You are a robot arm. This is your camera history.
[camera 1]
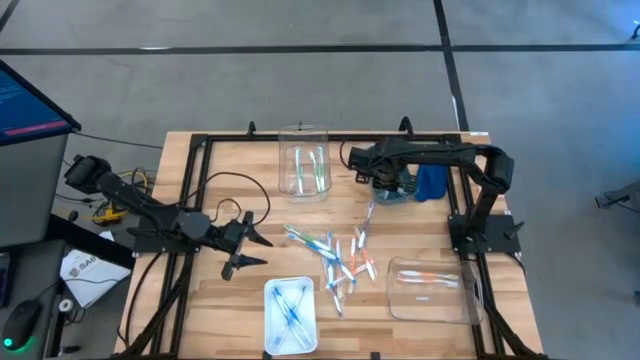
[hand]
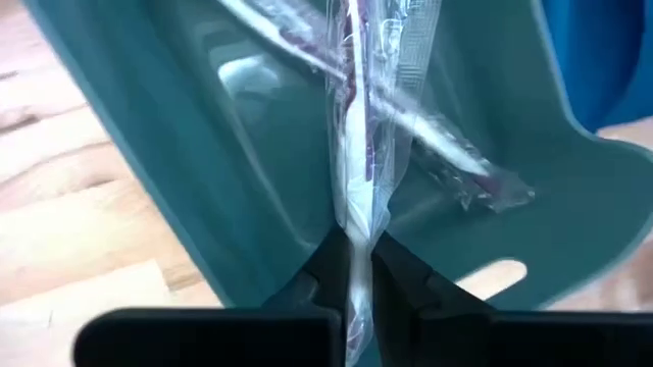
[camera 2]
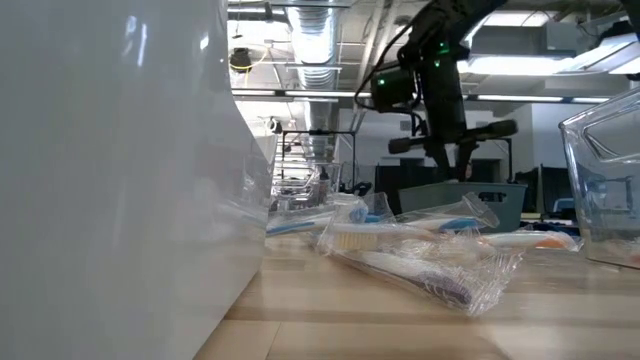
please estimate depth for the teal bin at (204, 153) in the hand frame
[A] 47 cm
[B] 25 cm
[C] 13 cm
[C]
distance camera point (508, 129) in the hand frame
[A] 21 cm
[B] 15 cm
[B]
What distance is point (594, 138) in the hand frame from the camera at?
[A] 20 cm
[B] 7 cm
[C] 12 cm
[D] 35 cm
[C]
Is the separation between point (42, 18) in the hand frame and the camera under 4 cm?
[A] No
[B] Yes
[A]
